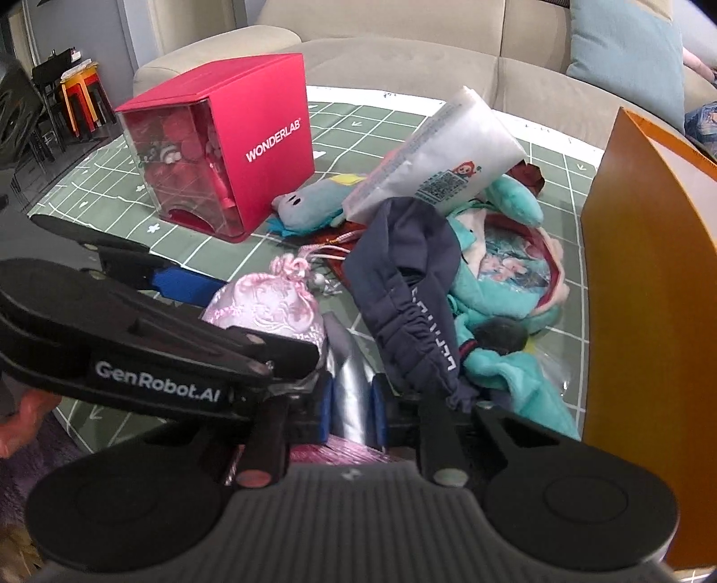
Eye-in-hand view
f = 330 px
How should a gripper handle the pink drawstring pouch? Grip it gently by its gathered fabric so the pouch and whatever is inside aren't crushed.
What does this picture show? Black grippers reach into a pile of soft items, pouches and packaging on a green patterned surface, with a pink box, an orange-brown box and a beige sofa around it.
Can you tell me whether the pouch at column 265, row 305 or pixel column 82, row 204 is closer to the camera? the pouch at column 265, row 305
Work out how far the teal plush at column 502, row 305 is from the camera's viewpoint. 6.3 inches
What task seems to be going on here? Picking up or sorting assorted items
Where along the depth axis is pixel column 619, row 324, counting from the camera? 5.6 inches
